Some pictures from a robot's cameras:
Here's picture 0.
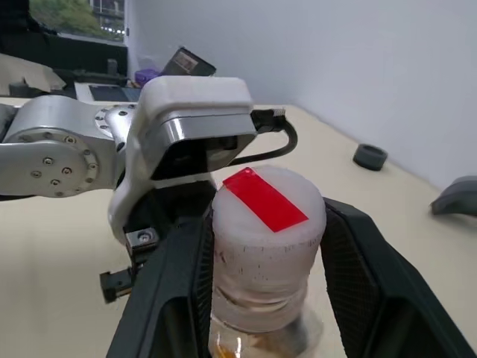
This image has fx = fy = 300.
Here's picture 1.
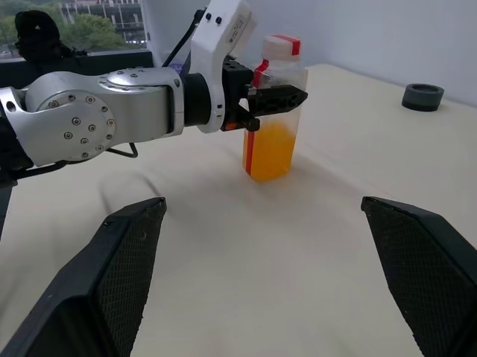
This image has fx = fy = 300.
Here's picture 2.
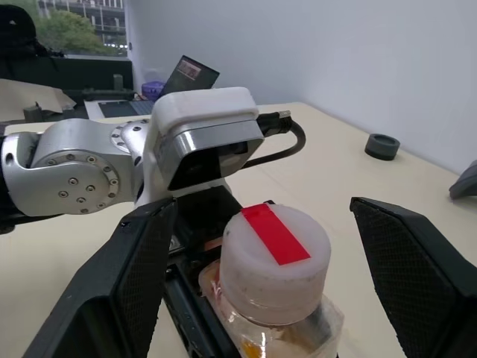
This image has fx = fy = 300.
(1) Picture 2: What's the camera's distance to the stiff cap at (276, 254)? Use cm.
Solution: approximately 9.3cm
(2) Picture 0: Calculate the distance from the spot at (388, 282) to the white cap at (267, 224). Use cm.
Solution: approximately 3.2cm
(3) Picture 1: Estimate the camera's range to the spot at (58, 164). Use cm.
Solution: approximately 23.4cm
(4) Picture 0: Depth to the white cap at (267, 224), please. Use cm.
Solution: approximately 8.1cm
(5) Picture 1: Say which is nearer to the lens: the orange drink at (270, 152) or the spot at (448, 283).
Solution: the spot at (448, 283)
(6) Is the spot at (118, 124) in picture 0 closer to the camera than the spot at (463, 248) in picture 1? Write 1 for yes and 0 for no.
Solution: 0
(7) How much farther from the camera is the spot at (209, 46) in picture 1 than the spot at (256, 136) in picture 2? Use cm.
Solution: 12.5cm
